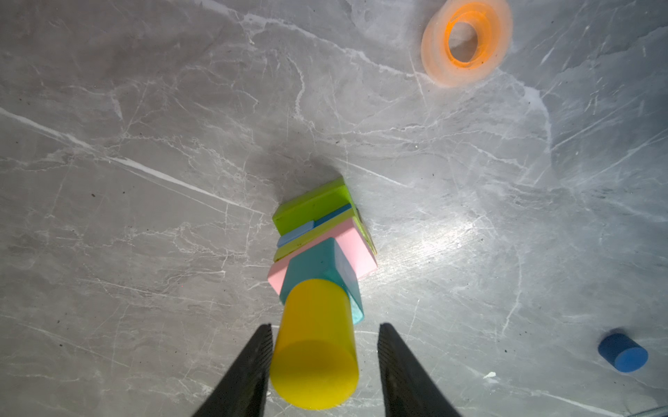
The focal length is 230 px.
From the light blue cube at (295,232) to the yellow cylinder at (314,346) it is 4.0 in.
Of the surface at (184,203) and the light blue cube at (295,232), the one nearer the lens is the light blue cube at (295,232).
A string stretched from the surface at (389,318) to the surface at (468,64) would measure 8.4 in.
